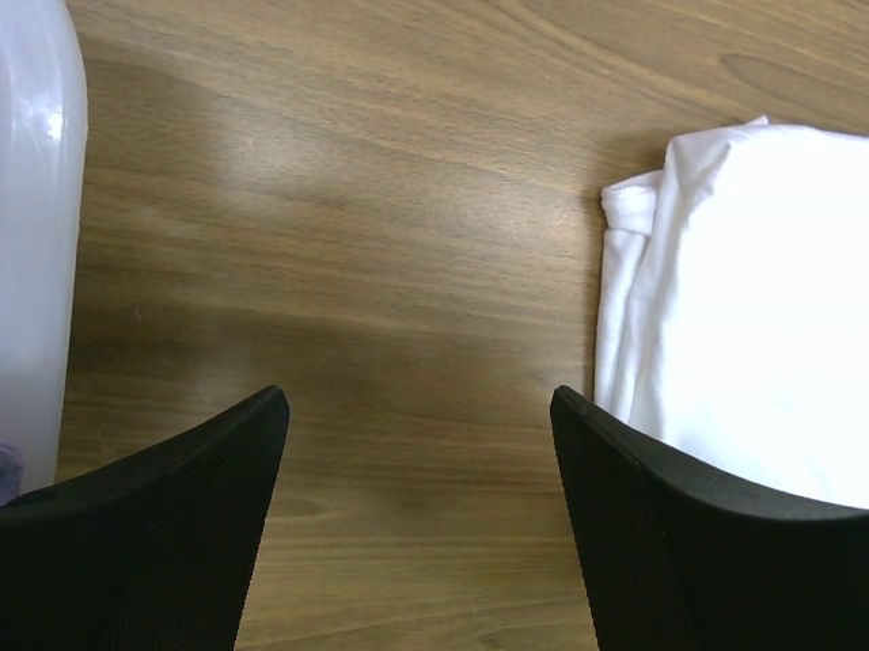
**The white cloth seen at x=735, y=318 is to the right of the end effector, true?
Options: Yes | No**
Yes

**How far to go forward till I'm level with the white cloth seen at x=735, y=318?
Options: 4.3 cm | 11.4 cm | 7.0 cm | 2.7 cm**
7.0 cm

